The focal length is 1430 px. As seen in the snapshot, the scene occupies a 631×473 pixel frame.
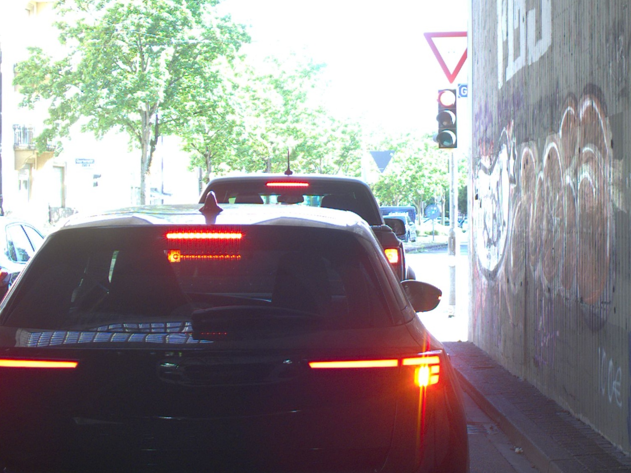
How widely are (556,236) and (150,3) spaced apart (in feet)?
144

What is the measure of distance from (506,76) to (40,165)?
171 feet

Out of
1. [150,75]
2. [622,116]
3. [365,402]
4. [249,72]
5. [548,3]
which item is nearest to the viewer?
[365,402]

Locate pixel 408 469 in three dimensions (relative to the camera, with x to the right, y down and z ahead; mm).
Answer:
(288, 718, 4455)

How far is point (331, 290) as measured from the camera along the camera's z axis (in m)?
4.70

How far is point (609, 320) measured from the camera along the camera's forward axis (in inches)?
356

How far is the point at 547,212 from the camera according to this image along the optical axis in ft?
37.4

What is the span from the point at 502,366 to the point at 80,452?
940 cm

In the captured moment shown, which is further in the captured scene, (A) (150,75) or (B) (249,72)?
(B) (249,72)

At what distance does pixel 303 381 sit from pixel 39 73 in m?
53.5

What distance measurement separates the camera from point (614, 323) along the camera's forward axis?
891 centimetres

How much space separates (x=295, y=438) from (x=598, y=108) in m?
5.45

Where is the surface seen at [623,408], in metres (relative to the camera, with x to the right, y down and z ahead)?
(1.85, 1.03, 8.58)

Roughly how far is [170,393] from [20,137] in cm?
5846

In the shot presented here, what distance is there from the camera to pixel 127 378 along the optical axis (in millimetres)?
4243

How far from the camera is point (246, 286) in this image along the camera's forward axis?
470 cm

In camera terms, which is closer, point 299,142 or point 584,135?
point 584,135

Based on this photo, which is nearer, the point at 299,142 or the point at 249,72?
the point at 249,72

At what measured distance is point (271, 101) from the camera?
67745 mm

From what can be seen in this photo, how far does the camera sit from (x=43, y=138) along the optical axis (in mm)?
64068

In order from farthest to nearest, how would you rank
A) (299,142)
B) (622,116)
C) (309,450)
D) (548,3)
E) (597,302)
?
(299,142)
(548,3)
(597,302)
(622,116)
(309,450)

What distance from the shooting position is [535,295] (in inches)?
472

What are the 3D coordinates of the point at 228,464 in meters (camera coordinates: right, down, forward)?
(-0.26, 0.69, 4.35)
